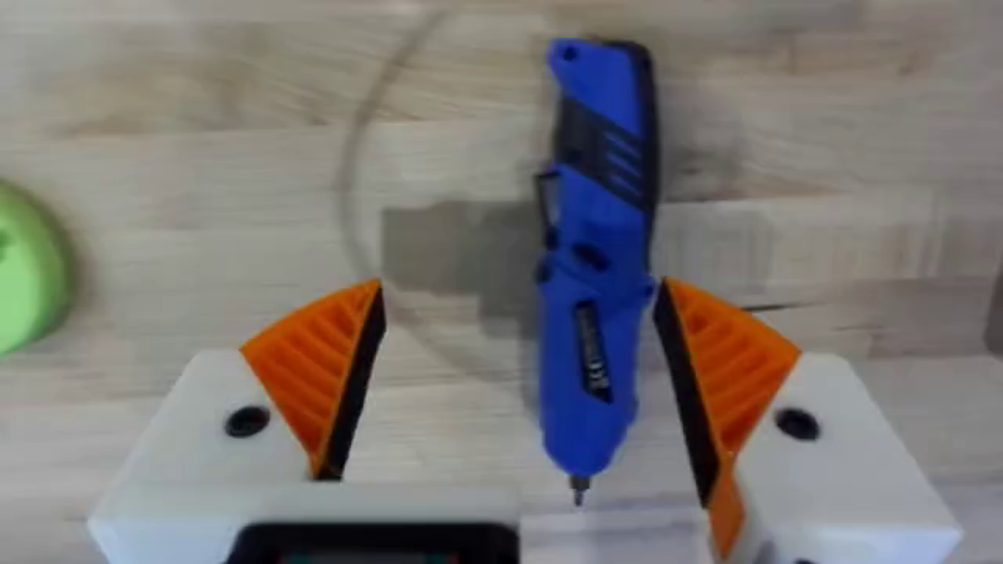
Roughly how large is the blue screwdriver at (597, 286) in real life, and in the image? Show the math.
Actual size ≈ 19.6 cm
Endpoints: (597, 43), (597, 472)
Size in the image = 472 - 43 = 429 px
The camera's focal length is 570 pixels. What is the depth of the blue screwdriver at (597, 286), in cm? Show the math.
Distance from the camera = focal length · actual size / size in the image = 570 · 19.6 / 429 = 26.0 cm
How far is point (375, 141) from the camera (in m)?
0.27
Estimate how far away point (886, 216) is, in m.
0.28
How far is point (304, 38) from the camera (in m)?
0.26
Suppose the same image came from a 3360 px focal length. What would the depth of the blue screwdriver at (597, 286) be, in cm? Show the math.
Distance from the camera = focal length · actual size / size in the image = 3360 · 19.6 / 429 = 153.5 cm
